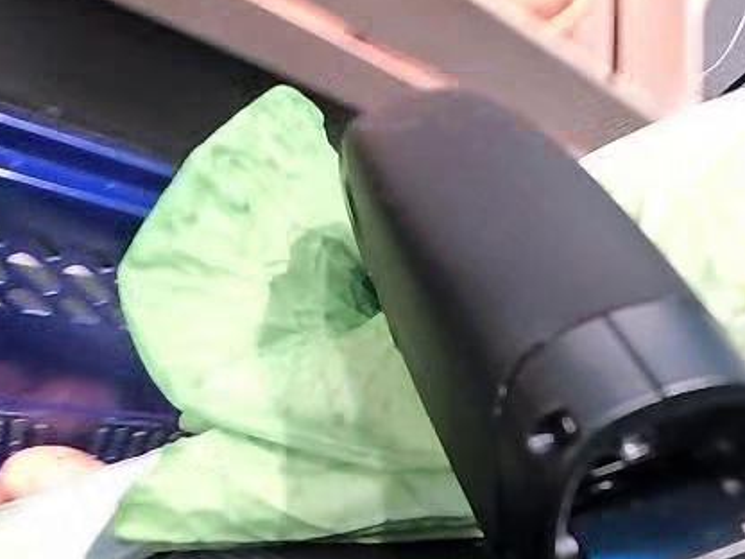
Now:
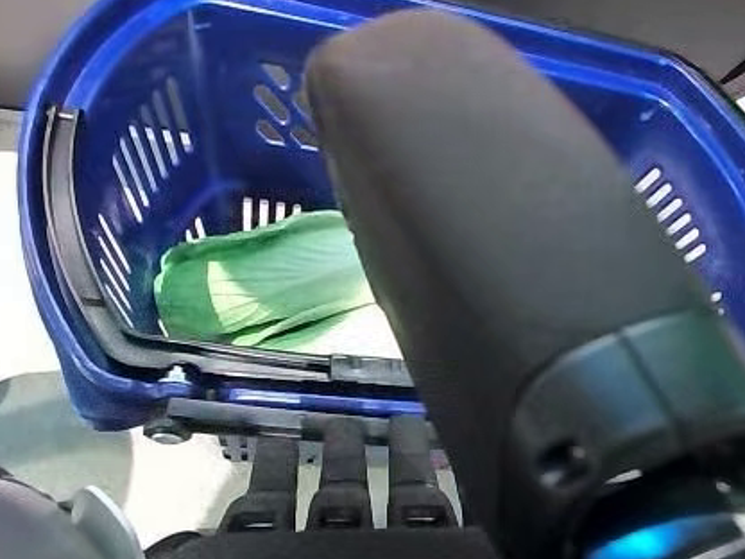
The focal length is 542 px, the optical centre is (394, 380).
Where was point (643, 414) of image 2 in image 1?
moved
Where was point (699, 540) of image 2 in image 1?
on the gripper
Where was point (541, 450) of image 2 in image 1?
on the gripper
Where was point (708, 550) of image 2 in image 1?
on the gripper
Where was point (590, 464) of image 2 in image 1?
on the gripper
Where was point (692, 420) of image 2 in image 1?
on the gripper
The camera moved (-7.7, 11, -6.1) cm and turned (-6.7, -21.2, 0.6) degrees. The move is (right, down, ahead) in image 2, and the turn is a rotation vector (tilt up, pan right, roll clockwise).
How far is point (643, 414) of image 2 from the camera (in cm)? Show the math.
In image 1: it moved, so can't triangulate
Estimated depth ~ 5.4 cm
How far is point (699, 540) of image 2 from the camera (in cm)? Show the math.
In image 1: it moves with the camera, so can't triangulate
Estimated depth ~ 5.6 cm
